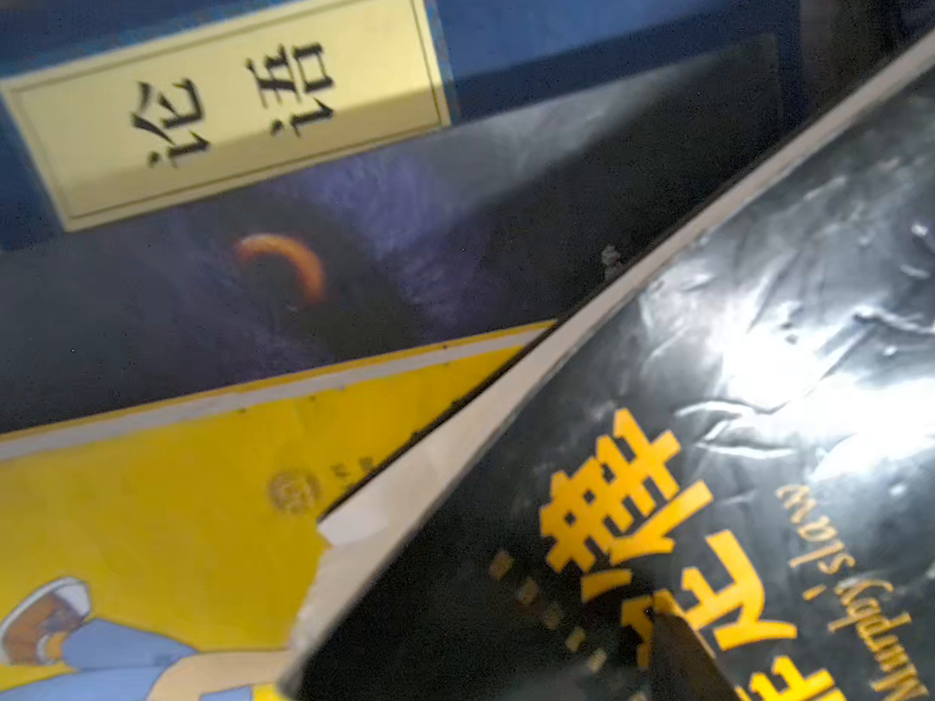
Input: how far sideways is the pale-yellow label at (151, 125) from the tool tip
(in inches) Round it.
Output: 3 in left.
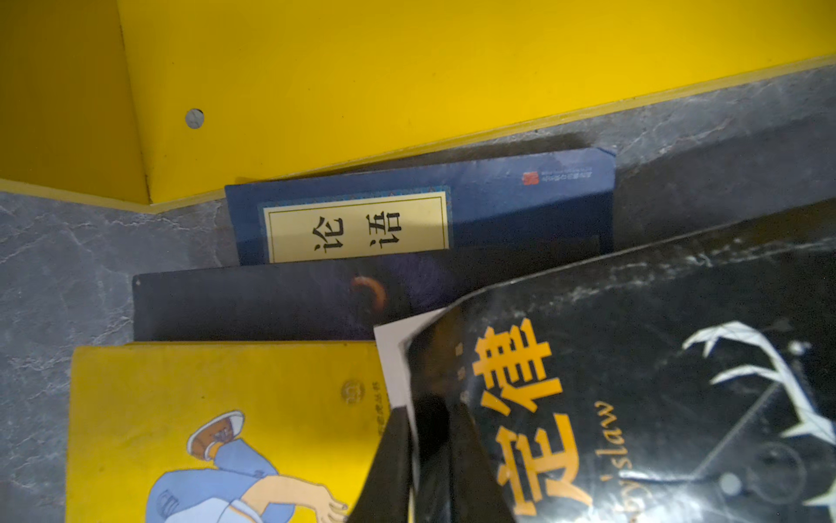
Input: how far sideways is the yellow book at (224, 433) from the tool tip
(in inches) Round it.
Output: 3 in left.
